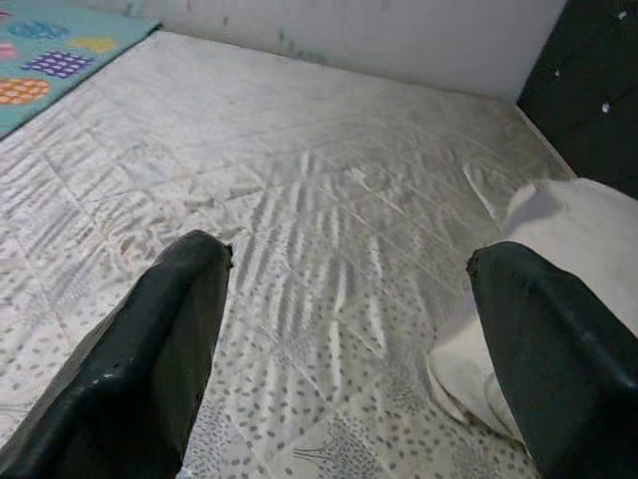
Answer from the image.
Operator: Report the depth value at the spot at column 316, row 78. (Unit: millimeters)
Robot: Somewhere near 1259 mm.
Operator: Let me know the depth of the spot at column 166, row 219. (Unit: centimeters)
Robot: Somewhere near 66 cm.
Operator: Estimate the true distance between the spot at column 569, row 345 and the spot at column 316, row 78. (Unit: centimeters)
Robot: Estimated: 130 cm.
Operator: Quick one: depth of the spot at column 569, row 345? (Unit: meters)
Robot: The depth is 0.07 m.
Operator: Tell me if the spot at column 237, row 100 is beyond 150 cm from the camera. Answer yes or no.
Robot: No
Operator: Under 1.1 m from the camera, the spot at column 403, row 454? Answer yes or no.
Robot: Yes
